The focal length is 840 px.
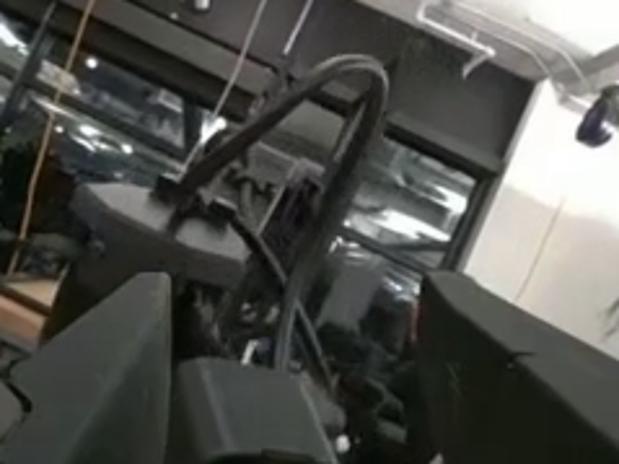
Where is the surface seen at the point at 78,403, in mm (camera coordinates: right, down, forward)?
(-19, 14, 70)

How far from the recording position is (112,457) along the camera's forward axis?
0.242ft

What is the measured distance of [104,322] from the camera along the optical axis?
87 millimetres

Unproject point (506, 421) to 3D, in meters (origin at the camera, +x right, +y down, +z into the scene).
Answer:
(0.018, 0.018, 0.083)

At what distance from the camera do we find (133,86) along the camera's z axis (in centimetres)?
486.7

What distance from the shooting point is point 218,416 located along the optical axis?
0.749 ft

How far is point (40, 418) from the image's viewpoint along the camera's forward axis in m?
0.067

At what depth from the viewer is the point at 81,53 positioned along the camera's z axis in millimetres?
4848

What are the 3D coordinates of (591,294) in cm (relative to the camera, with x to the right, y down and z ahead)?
(154.3, 33.5, 484.9)

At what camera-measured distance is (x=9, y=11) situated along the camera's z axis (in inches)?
189.45

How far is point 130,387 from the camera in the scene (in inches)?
3.12

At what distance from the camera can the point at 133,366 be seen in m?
0.080
